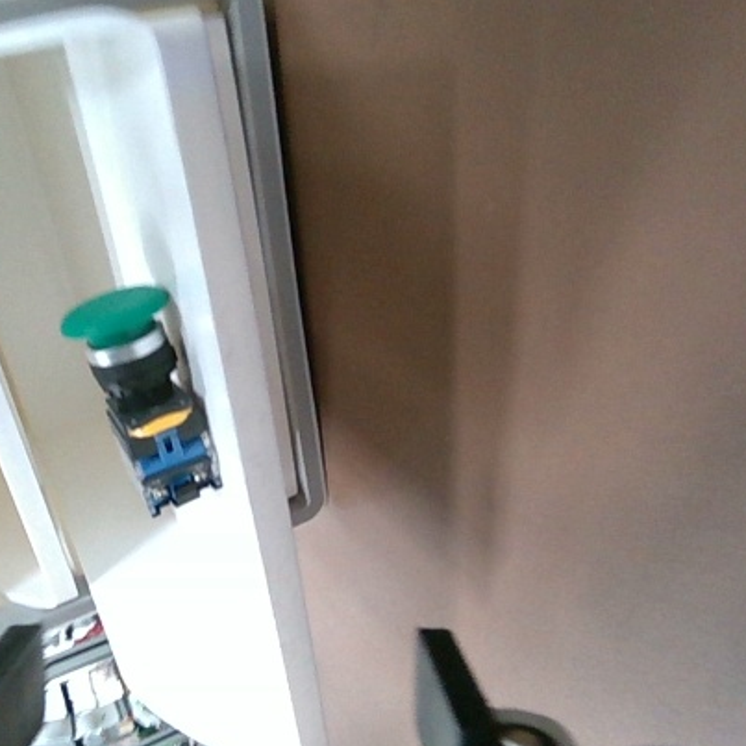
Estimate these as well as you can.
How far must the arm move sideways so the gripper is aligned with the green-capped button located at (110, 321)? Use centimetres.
left by 4.0 cm
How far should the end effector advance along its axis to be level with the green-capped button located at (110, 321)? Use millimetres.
65 mm
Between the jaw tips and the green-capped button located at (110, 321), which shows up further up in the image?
the green-capped button located at (110, 321)
